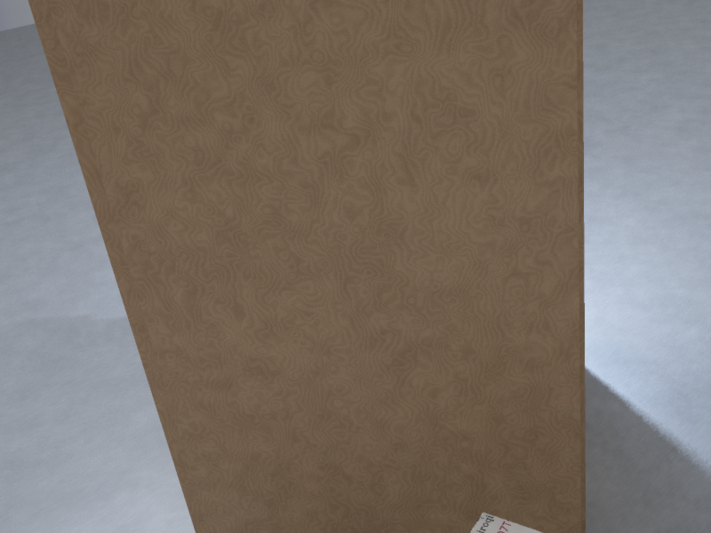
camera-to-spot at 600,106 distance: 173.8 cm
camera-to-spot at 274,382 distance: 55.4 cm
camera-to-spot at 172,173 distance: 48.8 cm
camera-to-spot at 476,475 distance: 56.6 cm
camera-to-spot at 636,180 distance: 134.3 cm
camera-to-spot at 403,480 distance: 57.9 cm
